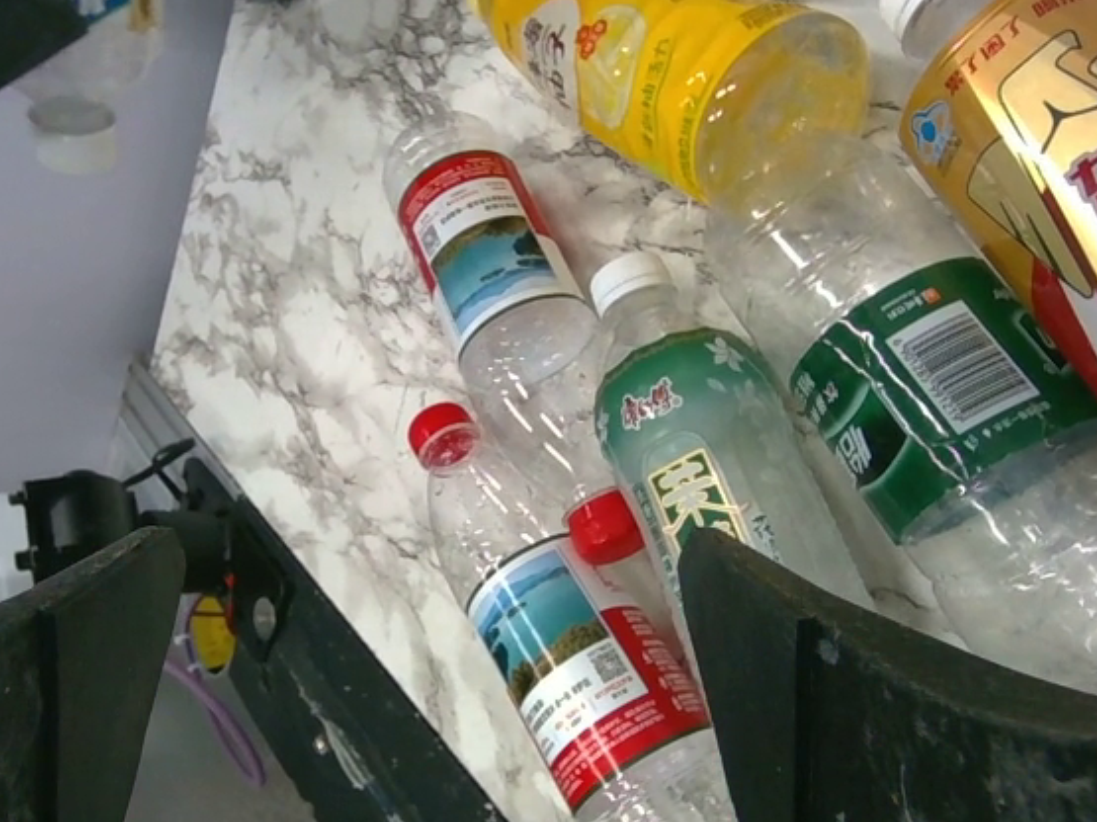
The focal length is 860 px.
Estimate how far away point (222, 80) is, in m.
0.730
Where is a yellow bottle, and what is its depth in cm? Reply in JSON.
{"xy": [694, 70], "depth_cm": 26.7}
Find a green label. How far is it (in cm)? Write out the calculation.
Position in the image: (937, 386)
Opposite edges: (873, 296), (991, 465)
Apparent size = sqrt((991 - 873)**2 + (465 - 296)**2) = 206 px
Physical size ~ 5.3 cm
Distance from the camera = focal length * physical size / apparent size = 860 * 5.3 / 206 = 22.1 cm
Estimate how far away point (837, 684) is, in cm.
8.9
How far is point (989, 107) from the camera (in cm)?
20.8
